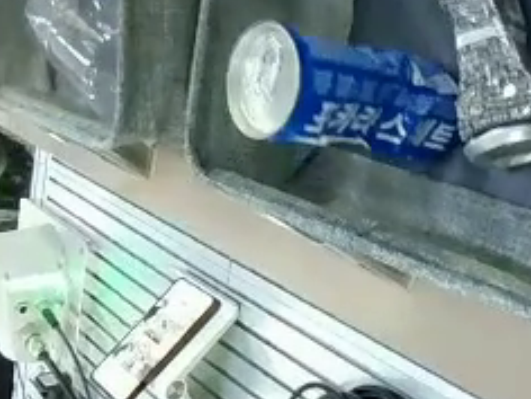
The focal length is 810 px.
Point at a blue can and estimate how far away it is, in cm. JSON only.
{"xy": [302, 89], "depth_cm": 35.6}
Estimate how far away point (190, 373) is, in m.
0.81
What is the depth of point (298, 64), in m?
0.35
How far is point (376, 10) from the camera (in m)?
0.47
